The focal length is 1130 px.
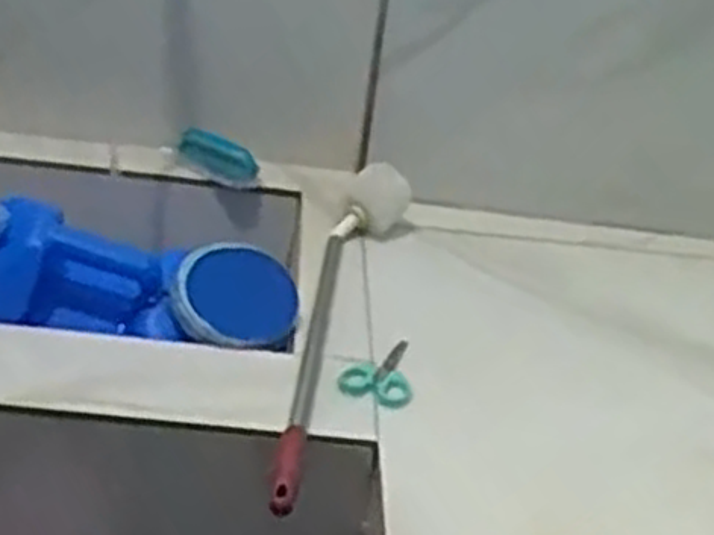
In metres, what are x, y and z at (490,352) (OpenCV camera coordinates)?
(0.126, 0.080, 1.068)

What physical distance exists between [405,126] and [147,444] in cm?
63.2

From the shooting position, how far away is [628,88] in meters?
1.427

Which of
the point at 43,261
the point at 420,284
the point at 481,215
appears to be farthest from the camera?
the point at 481,215

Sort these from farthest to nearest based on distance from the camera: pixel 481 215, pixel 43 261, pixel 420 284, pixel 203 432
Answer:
1. pixel 481 215
2. pixel 420 284
3. pixel 43 261
4. pixel 203 432

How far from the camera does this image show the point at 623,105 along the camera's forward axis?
1432mm

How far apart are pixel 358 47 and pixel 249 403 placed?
0.845 metres

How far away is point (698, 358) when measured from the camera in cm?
107.9

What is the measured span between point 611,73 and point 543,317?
44.8cm

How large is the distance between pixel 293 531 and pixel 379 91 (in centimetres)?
59.6

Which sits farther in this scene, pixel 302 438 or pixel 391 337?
pixel 391 337

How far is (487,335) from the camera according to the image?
1.088m

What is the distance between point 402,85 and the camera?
4.526ft

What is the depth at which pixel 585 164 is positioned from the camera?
4.787 ft

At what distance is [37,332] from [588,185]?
2.488 feet

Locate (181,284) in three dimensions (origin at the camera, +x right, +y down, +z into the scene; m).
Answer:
(-0.167, 0.016, 1.071)

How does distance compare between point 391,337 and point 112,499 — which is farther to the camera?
point 391,337

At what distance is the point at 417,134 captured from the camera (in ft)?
4.657

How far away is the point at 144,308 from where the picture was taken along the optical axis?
1.076m

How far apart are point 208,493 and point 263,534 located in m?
0.067

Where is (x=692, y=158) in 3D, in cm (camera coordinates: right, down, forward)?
(42.0, -13.6, 143.8)

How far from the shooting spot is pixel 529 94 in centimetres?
142.8
